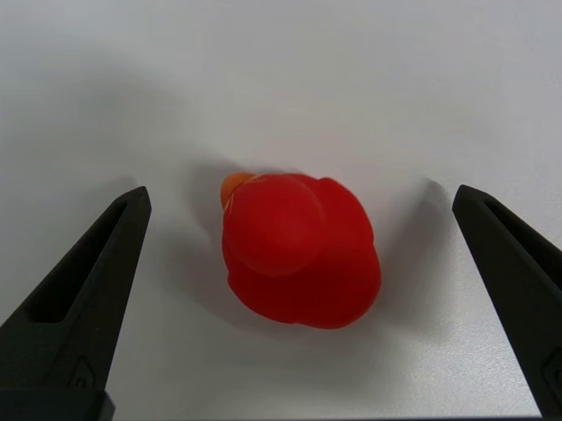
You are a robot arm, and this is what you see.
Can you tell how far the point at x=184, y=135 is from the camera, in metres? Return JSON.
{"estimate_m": 0.144}
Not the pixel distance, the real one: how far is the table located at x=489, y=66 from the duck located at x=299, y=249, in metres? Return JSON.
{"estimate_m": 0.104}
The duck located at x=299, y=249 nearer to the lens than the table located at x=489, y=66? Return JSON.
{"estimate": true}
